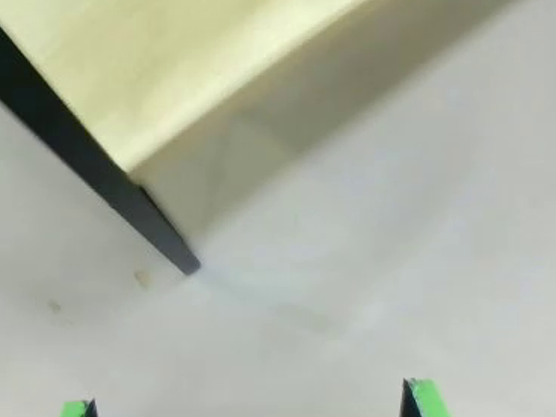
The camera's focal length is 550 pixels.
The picture puts the point at (475, 30) at a depth of 36 cm.
Along the camera's viewing axis, the point at (390, 225) is 33 cm out.
The camera depth at the point at (151, 58) is 18 cm.
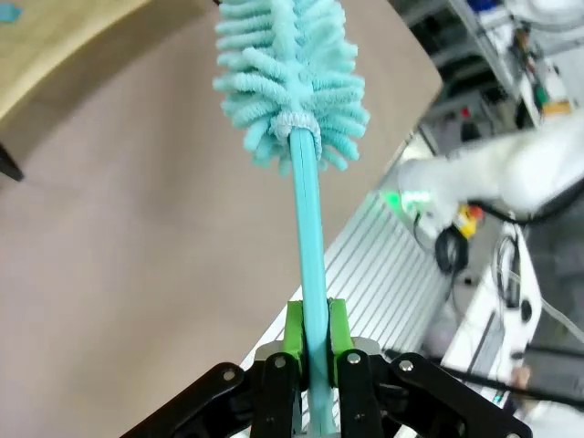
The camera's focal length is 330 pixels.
The picture puts the point at (147, 398) at a depth of 38 cm.
Along the camera's viewing axis, the point at (429, 276) is 86 cm out.
The camera depth at the point at (347, 325) is 12 cm.
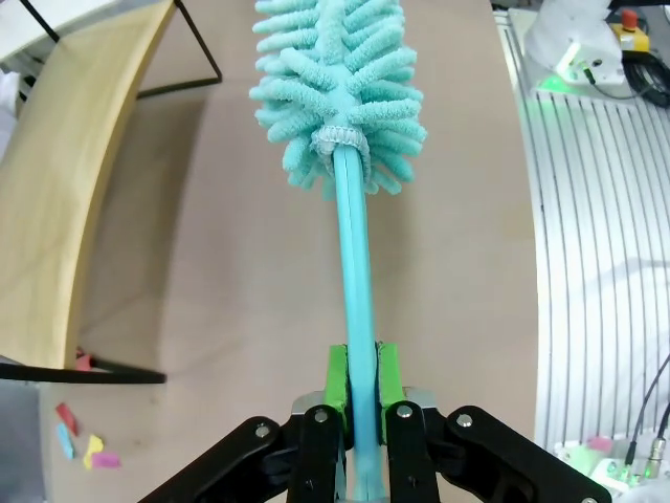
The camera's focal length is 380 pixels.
The picture puts the point at (219, 155) at a depth of 45 cm.
Along the camera's viewing axis, the point at (425, 89) is 44 cm out.
The camera depth at the point at (519, 265) is 37 cm.
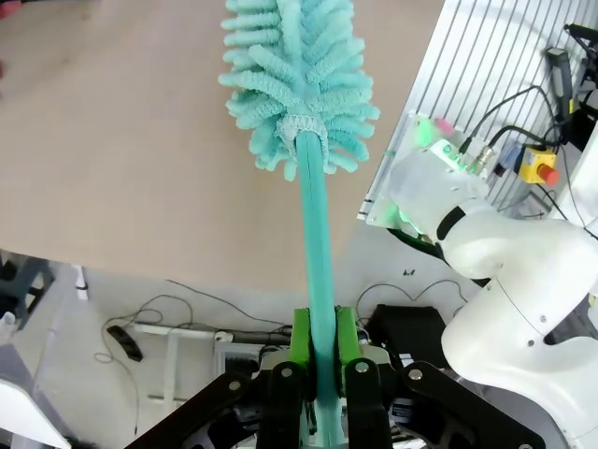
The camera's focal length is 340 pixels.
The picture puts the point at (104, 189) at a depth of 41 cm.
Along the camera's viewing axis, the point at (233, 357) is 177 cm out.
The camera depth at the point at (41, 324) is 169 cm.
